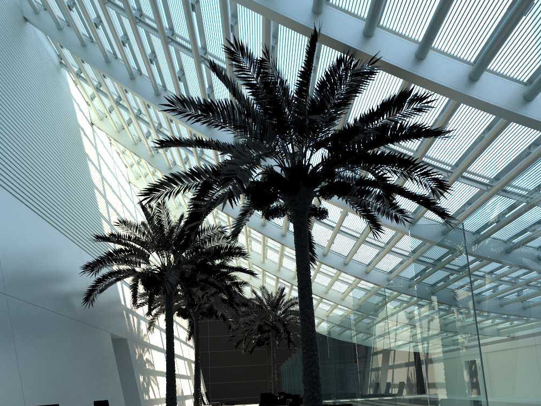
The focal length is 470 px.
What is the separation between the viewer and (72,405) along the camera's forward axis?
32.8 ft

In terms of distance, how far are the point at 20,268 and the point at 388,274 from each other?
46.7 ft

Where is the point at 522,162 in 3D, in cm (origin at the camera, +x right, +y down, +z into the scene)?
(507, -80, 983)

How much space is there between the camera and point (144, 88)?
15392 millimetres

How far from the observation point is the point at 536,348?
317cm

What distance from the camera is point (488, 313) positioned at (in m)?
3.87

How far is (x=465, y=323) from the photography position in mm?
4073

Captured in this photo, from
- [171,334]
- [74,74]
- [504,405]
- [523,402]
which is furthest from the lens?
[74,74]

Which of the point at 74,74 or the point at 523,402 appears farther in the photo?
the point at 74,74

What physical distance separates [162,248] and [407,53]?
794 centimetres

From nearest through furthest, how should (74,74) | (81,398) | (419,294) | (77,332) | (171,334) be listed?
(419,294) → (81,398) → (77,332) → (171,334) → (74,74)

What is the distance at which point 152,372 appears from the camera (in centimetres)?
1868

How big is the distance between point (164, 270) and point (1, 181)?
4.45m

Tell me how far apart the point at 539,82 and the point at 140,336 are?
15991 millimetres

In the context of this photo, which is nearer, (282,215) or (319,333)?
(282,215)

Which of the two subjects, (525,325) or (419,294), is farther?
(419,294)

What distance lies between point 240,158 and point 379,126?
2.69 m

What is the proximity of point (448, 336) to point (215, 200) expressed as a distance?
541 cm

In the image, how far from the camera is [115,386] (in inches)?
529

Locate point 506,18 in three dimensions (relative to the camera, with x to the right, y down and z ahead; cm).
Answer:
(334, -256, 729)

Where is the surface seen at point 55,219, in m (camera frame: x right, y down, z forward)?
(-5.81, 0.45, 12.94)

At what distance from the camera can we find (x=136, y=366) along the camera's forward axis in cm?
1642

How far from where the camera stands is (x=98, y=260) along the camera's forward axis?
479 inches
